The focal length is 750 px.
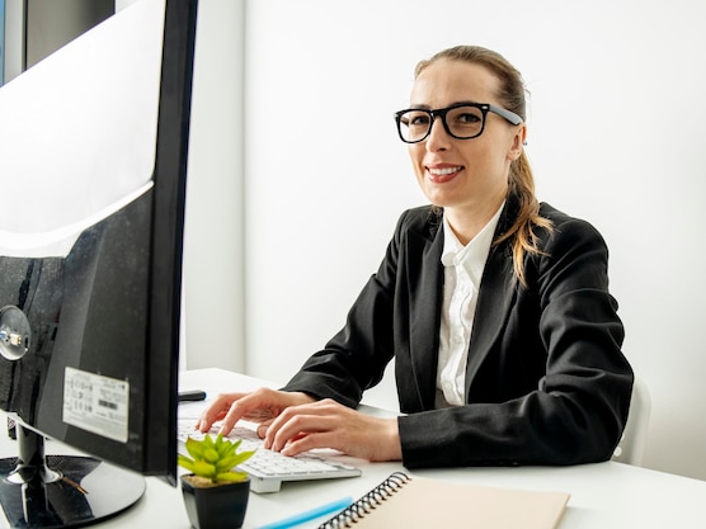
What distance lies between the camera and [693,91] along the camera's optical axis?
5.17ft

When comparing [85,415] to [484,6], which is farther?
[484,6]

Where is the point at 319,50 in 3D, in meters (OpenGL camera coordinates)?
(-0.11, 0.71, -2.47)

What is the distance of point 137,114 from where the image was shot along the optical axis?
569 mm

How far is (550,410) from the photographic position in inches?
39.6

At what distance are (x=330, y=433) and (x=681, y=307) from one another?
100 cm

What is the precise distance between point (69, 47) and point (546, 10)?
1.40m

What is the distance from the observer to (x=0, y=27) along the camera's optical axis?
2461 millimetres

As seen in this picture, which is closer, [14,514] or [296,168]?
[14,514]

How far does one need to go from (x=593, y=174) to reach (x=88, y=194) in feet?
4.55

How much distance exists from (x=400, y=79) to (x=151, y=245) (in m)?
1.76

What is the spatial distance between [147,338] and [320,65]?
206 cm

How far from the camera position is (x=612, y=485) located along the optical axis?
0.89 meters

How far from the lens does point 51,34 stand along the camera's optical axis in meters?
2.52

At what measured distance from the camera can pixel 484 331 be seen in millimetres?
1350

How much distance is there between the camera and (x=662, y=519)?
77cm

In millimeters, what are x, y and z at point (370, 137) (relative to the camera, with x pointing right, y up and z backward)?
(52, 389, -2294)

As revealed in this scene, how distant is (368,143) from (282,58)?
22.5 inches

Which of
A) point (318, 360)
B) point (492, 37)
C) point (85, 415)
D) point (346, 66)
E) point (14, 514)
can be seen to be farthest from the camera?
point (346, 66)

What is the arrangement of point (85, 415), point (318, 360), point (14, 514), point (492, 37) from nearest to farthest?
point (85, 415) → point (14, 514) → point (318, 360) → point (492, 37)

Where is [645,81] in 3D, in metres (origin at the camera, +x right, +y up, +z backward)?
(0.64, 0.40, -1.66)

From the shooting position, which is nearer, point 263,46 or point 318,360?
point 318,360

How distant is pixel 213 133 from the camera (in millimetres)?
2728
